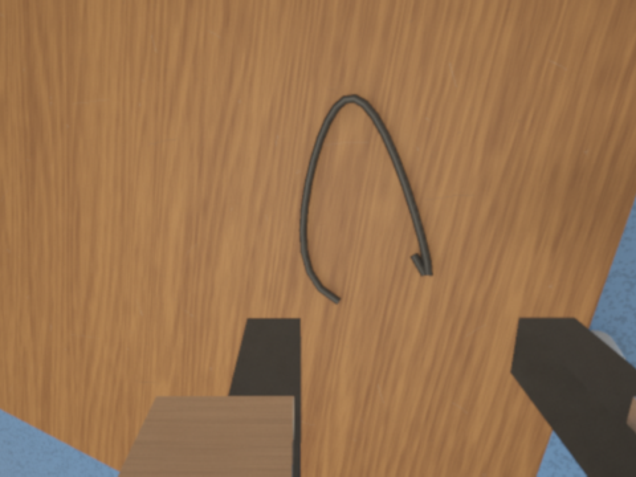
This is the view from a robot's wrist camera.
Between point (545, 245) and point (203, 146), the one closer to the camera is point (545, 245).
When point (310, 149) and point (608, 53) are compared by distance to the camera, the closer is point (608, 53).
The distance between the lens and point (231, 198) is 0.346 m.
